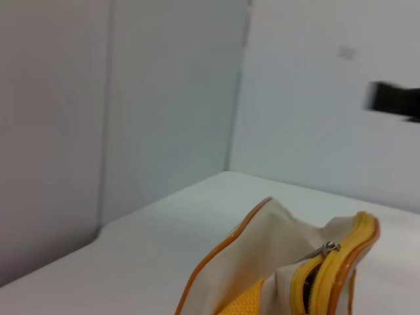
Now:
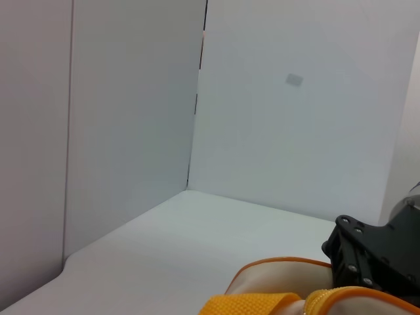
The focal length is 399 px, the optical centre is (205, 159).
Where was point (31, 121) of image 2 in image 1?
[64, 81]
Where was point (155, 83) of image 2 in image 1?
[194, 54]
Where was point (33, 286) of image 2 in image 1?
[67, 251]
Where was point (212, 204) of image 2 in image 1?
[252, 184]
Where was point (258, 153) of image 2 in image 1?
[302, 132]
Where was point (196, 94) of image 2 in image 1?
[237, 71]
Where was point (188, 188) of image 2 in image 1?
[227, 168]
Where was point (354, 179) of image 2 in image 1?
[408, 160]
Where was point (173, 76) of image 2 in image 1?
[213, 49]
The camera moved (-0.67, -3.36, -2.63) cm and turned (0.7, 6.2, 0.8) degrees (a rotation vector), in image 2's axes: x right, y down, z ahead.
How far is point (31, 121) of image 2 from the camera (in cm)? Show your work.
Match in image 1: (64, 81)
Lens distortion: small
With the camera's turn undone = (64, 81) rotated by (-0.7, -6.2, -0.8) degrees = (13, 85)
Parallax in y = 85 - 121 = -36 px
Pixels from centre = 85 - 159 = -74 px
Depth = (focal length · move down - pixels from centre · move ahead) / parallax = (399 · (-3.36) - (-74) · (-2.63)) / (-36) = (-1340.64 - 194.62) / (-36) = -1535.26 / (-36) = 42.6 cm
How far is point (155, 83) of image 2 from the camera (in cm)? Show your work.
Match in image 1: (194, 54)
Lens distortion: small
With the camera's turn undone = (194, 54) rotated by (-0.7, -6.2, -0.8) degrees = (149, 59)
Parallax in y = 59 - 83 = -24 px
Pixels from centre = 59 - 159 = -100 px
Depth = (focal length · move down - pixels from centre · move ahead) / parallax = (399 · (-3.36) - (-100) · (-2.63)) / (-24) = (-1340.64 - 263) / (-24) = -1603.64 / (-24) = 66.8 cm
